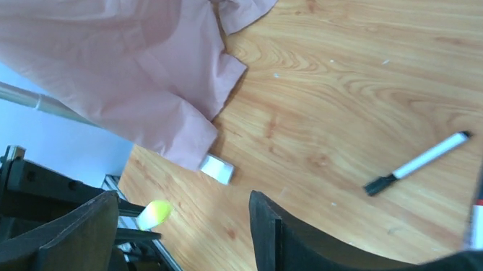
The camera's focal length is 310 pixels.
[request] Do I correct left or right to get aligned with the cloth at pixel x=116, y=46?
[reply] left
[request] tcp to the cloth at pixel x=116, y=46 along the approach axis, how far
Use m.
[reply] about 0.354 m
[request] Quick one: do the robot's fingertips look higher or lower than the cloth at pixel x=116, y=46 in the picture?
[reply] lower
